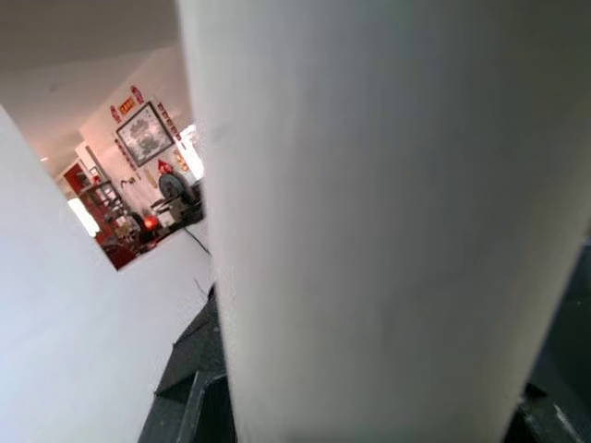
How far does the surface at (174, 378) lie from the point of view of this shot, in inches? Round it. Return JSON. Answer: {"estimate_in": 3}
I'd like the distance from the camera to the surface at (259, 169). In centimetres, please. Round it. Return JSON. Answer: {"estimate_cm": 5}
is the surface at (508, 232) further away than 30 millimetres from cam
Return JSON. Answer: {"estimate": true}
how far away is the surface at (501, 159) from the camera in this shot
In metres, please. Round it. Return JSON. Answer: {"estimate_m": 0.05}
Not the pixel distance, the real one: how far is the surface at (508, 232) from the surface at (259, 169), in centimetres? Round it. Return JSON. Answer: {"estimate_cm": 4}
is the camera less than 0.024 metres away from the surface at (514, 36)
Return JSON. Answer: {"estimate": false}
